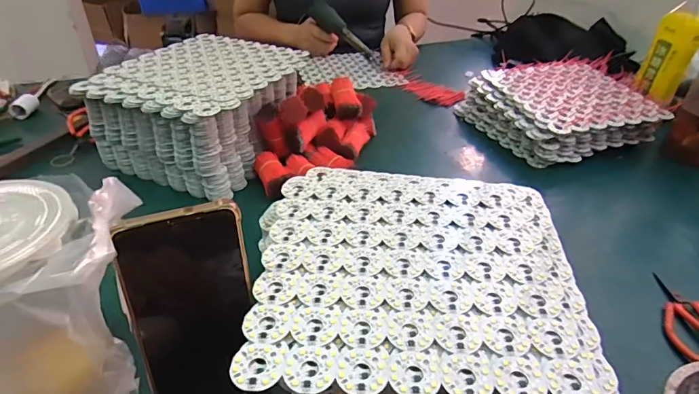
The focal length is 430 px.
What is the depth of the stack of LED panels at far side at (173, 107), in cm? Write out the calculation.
Edges: (68, 88), (296, 86)
Real size ≈ 34.4 cm
Size in pixels = √((296 − 68)² + (88 − 86)²) = 228 px
Depth = focal length × real size ÷ size in pixels = 430 × 34.4 ÷ 228 = 64.9 cm
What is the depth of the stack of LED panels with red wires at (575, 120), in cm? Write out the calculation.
Edges: (453, 107), (672, 117)
Real size ≈ 36.9 cm
Size in pixels = √((672 − 453)² + (117 − 107)²) = 219 px
Depth = focal length × real size ÷ size in pixels = 430 × 36.9 ÷ 219 = 72.5 cm
